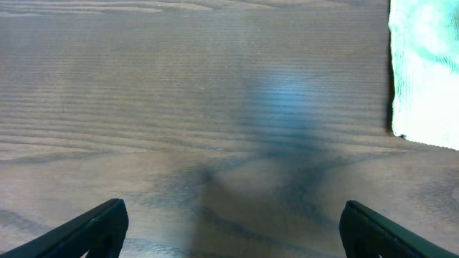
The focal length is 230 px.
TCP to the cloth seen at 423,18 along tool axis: 21.0 centimetres
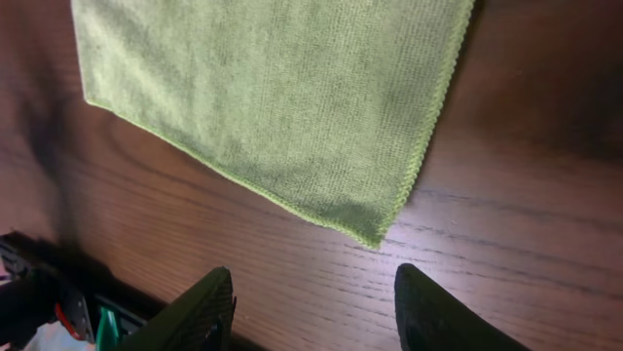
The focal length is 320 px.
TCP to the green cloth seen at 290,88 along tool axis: 10.7 centimetres
